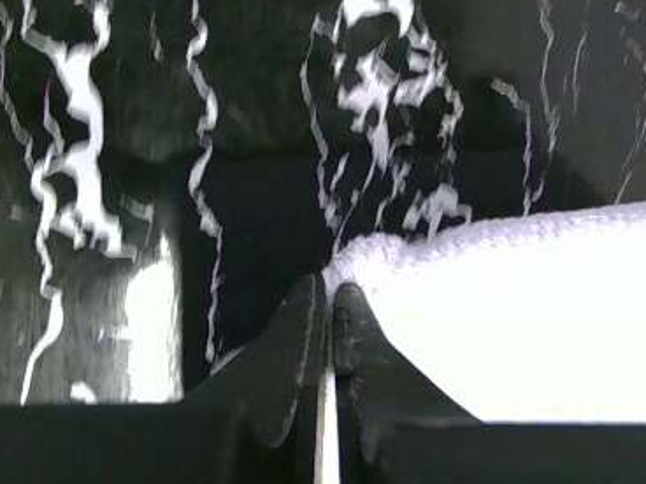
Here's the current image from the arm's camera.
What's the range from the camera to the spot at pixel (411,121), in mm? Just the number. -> 250
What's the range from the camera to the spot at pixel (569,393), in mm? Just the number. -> 270
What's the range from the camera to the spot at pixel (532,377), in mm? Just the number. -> 257
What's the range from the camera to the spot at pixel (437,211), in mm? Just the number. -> 262
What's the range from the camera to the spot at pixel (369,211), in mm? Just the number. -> 250
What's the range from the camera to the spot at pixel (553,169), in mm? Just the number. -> 281
